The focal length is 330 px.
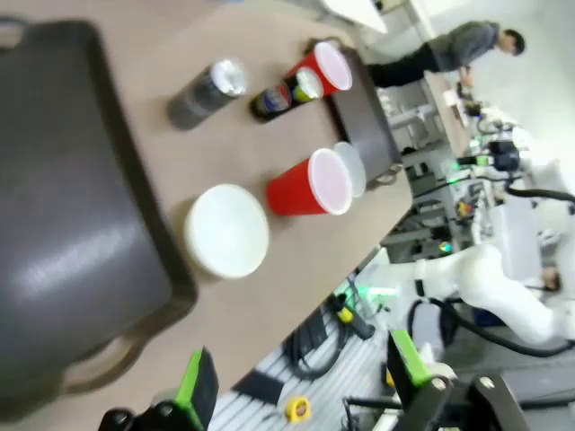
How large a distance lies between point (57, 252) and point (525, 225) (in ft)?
9.660

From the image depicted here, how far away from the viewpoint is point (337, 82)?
1.777 feet

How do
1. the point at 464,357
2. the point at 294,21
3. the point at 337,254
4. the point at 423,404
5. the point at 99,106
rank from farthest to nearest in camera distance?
the point at 464,357, the point at 294,21, the point at 337,254, the point at 99,106, the point at 423,404

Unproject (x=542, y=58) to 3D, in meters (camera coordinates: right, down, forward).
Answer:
(3.149, -1.998, 2.753)

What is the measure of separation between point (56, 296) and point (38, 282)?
0.076 ft

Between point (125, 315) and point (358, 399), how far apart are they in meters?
0.579

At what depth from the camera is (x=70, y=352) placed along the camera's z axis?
25.3 cm

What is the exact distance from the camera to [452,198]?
210.7cm

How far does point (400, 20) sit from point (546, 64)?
198.2 centimetres

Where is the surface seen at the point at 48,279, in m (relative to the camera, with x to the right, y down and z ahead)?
(-0.231, 0.057, 0.252)

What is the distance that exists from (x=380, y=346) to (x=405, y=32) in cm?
394.5

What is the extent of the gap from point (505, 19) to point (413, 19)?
1.253m

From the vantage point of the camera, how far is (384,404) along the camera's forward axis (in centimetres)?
61.7

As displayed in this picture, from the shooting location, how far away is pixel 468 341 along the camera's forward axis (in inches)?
119.25

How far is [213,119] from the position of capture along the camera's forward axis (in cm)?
45.6

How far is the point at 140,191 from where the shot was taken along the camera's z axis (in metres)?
0.339

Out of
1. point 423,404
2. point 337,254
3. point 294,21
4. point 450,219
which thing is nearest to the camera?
point 423,404

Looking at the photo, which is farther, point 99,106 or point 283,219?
point 283,219

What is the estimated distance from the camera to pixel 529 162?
0.720 m

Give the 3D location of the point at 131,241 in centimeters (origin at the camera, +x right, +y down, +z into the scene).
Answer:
(-17.1, 2.3, 33.1)

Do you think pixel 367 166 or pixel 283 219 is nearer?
pixel 283 219

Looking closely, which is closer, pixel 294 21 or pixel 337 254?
pixel 337 254

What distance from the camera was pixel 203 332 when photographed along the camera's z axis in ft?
1.241
